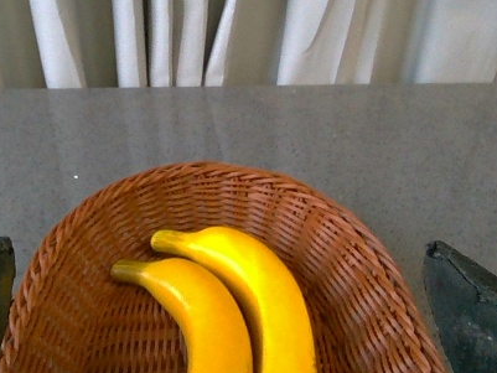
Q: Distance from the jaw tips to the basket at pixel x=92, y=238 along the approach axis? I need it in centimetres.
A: Something like 20.4 centimetres.
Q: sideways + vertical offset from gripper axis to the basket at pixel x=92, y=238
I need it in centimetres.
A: You'd move 7.2 centimetres left and 17.4 centimetres down.
